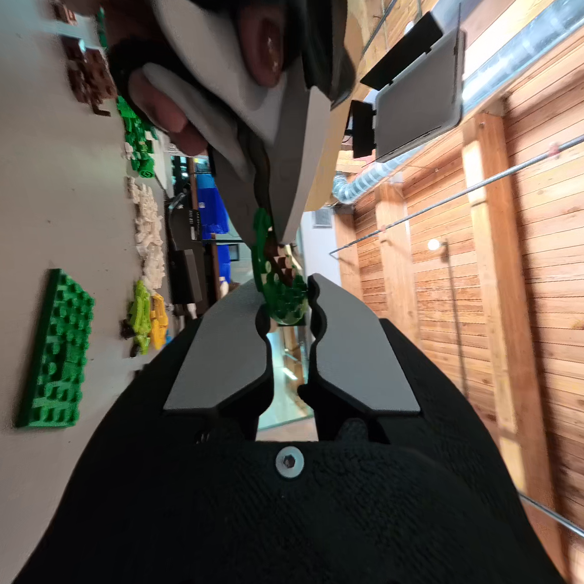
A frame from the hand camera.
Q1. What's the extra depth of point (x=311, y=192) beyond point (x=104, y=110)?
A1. 15.4 in

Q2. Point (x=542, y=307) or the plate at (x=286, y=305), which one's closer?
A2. the plate at (x=286, y=305)

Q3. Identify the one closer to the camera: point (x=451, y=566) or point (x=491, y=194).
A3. point (x=451, y=566)

